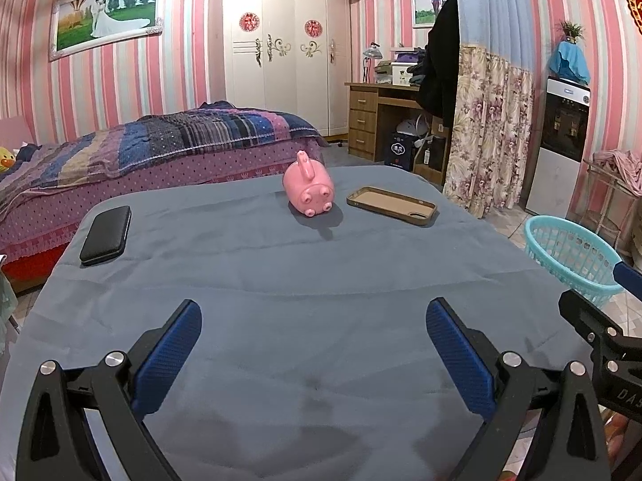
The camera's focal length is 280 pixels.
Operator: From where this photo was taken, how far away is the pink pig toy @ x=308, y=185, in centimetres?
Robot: 41 cm
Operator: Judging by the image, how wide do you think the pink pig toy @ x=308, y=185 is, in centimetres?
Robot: 9 cm
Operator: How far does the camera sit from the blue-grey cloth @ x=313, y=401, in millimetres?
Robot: 178 mm
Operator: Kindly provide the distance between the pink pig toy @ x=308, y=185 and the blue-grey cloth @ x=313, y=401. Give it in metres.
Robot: 0.30 m
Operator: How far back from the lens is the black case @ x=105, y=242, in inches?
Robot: 13 in
